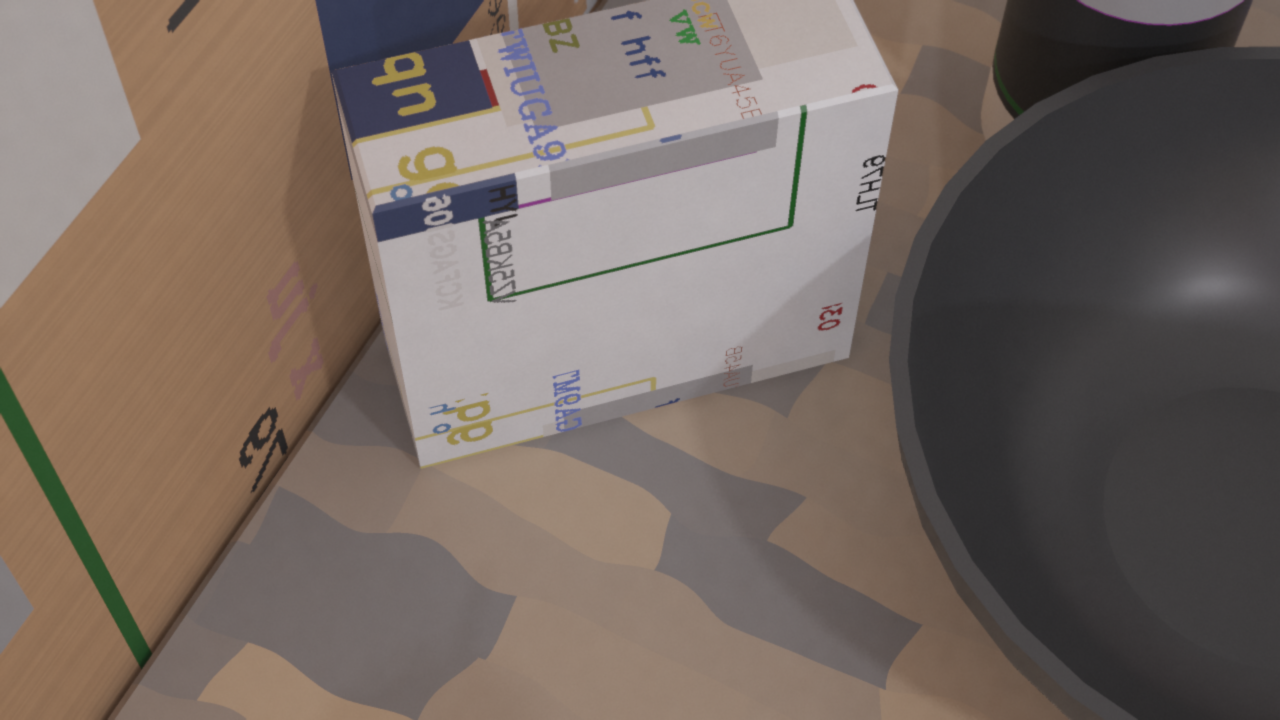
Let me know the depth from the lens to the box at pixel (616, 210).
It's 295 mm away.

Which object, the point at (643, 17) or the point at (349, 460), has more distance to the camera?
The point at (349, 460) is the farther one.

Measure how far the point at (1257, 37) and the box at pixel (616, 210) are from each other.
The distance is about 182 mm.

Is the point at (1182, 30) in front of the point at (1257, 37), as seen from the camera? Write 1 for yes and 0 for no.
1

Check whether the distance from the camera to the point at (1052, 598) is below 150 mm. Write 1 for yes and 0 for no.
0

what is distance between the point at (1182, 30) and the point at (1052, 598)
Roughly 105 mm in a straight line.

